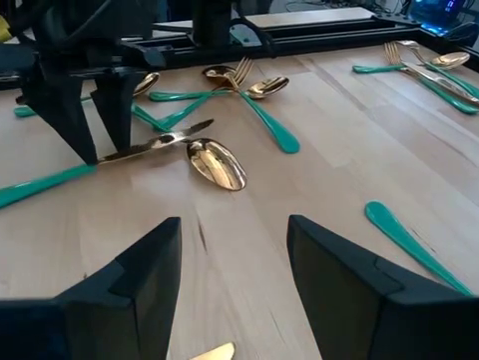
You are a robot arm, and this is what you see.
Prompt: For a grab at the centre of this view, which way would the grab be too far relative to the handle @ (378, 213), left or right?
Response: left

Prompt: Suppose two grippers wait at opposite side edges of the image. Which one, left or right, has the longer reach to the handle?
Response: left

